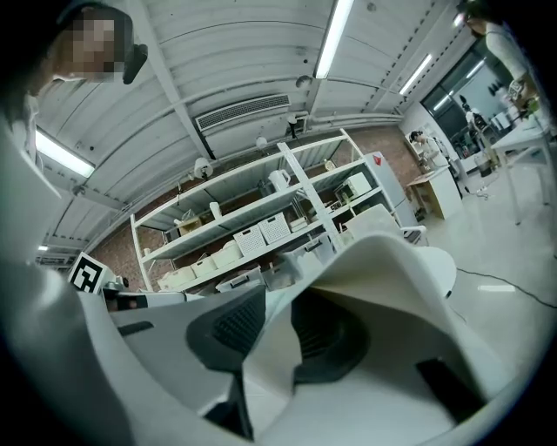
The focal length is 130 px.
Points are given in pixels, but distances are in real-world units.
The distance from pixel <268, 110> to pixel <272, 98> is 17 cm.
The distance from pixel <308, 172> to pixel <253, 189> is 94 cm.
Seen from the camera, of pixel <191, 288> and pixel <308, 172> the further one is pixel <308, 172>.
A string stretched from pixel <174, 215> to pixel <191, 288> would measure 99 cm.
From where the picture was taken, pixel <268, 110> is about 148 cm away.
In this image, the depth of pixel <253, 189> is roughly 188 cm.
